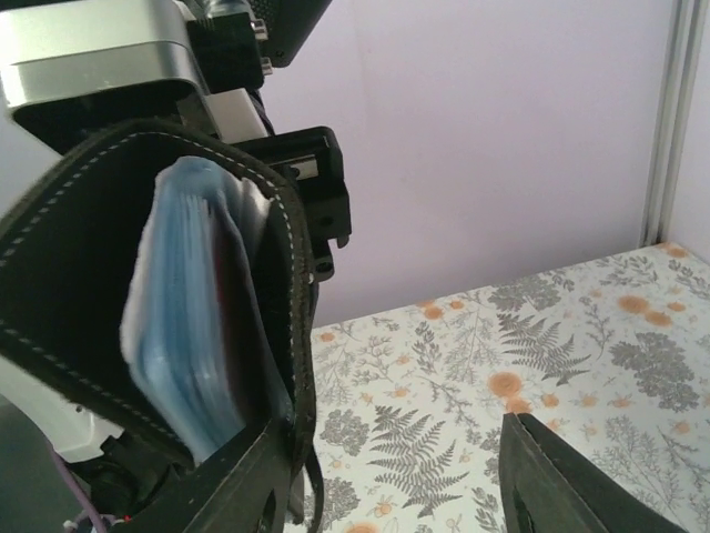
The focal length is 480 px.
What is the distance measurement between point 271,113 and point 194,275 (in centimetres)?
57.4

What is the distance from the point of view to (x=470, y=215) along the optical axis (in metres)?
0.732

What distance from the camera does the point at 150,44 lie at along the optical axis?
11.0cm

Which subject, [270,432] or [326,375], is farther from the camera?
[326,375]

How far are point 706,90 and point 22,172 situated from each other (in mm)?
911

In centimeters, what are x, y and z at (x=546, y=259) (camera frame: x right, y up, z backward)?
(32.8, 1.2, -79.1)

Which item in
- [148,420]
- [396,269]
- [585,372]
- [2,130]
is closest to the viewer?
[148,420]

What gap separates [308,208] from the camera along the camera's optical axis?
19.9 cm

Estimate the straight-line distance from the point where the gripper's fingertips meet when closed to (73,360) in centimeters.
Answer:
6.7

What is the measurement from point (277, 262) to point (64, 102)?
58 mm

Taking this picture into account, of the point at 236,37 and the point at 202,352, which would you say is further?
the point at 236,37

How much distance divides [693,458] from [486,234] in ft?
1.346

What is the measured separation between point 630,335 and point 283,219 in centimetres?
62.8

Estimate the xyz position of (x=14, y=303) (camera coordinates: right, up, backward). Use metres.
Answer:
(-0.061, -0.007, -0.089)

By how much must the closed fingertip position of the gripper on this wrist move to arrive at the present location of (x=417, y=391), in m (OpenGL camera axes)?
(0.072, -0.124, -0.507)

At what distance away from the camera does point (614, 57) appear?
24.81 inches

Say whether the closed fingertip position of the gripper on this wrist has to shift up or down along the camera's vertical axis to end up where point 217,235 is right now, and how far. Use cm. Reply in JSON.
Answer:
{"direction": "up", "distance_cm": 4.1}

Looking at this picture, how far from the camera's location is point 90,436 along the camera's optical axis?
0.412 m

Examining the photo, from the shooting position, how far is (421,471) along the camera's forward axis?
505 millimetres

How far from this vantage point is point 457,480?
1.600ft

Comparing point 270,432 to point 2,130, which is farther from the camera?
point 2,130

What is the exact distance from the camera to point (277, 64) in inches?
8.74

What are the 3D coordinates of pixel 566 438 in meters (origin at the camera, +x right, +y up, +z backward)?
(0.231, -0.187, -0.500)

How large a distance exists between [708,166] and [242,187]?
0.760m

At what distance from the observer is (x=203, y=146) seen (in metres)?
0.115

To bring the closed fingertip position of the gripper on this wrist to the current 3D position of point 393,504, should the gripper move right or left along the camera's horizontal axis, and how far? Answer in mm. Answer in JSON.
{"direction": "right", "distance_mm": 31}

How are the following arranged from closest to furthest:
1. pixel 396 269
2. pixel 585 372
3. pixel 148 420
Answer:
pixel 148 420 → pixel 585 372 → pixel 396 269
